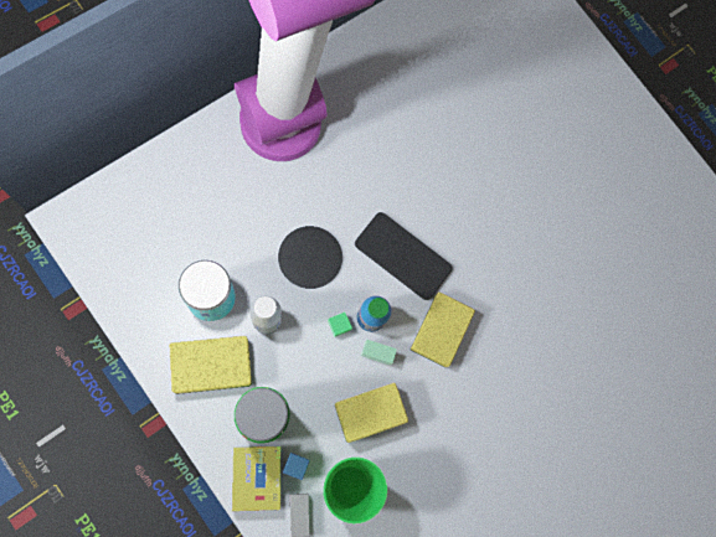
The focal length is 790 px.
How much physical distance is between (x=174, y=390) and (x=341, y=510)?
0.299m

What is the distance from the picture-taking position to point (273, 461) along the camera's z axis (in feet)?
3.814

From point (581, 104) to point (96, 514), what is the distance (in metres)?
1.405

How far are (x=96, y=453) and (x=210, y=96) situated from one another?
36.82 inches

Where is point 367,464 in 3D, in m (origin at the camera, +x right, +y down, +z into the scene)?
(0.014, 0.278, 1.122)

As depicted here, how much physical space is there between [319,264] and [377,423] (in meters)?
0.266

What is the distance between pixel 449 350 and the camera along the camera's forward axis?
1.222 m

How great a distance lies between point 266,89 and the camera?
3.519 ft

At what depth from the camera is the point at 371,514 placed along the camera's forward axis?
1098mm

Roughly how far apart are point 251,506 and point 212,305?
0.297 metres

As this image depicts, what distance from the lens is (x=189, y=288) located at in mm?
1121

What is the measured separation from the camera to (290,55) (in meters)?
0.908

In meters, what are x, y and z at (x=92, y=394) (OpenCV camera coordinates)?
(-0.635, 0.303, 1.912)

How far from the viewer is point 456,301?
1239 mm

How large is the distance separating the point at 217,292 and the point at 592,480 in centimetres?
64.8

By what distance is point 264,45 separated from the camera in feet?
3.075

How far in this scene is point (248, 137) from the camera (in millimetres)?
1256

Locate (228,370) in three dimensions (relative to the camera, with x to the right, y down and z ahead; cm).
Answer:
(-19.0, 15.0, 117.4)
